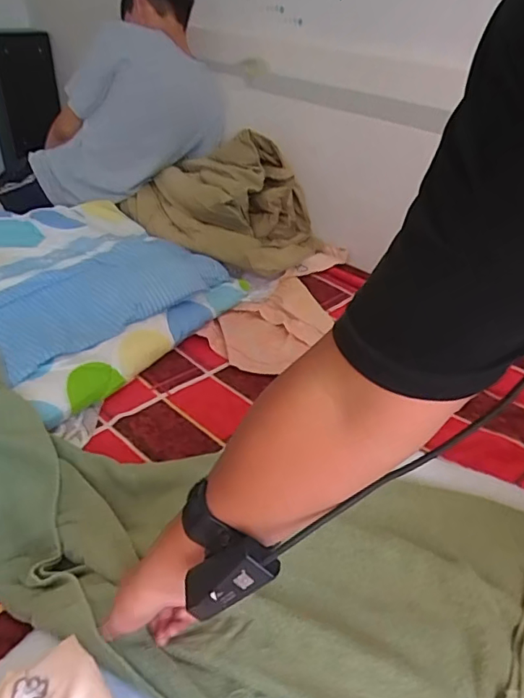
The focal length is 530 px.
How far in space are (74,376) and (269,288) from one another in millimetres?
561

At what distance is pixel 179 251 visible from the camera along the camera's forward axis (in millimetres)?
1315

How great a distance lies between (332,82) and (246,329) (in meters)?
0.726

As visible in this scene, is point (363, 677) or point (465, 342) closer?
point (465, 342)

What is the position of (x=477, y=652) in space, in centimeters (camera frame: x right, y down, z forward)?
(19.4, 27.3, 47.2)

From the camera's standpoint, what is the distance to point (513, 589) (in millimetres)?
522

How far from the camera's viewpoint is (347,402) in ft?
1.010

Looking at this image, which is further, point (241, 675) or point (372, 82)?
point (372, 82)

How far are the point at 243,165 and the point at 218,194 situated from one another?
0.114 meters

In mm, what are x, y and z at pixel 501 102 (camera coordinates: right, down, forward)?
(105, -108, 232)

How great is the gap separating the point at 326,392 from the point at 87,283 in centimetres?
90.8

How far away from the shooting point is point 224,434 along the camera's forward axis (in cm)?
95.0

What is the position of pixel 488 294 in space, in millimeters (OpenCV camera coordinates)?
(111, -27, 259)

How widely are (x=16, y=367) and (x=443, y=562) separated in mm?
754

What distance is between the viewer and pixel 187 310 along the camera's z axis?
117.2 centimetres

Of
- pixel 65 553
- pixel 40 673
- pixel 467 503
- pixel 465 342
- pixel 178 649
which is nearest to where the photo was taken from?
pixel 465 342

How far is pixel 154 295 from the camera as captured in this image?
1136 mm

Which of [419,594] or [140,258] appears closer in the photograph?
[419,594]

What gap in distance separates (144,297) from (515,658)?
90.0 cm

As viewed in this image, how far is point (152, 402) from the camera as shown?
3.347 feet

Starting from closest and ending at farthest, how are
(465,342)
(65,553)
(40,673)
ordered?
1. (465,342)
2. (40,673)
3. (65,553)

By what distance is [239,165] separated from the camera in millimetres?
1424

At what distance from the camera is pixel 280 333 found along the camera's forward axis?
1.210 metres
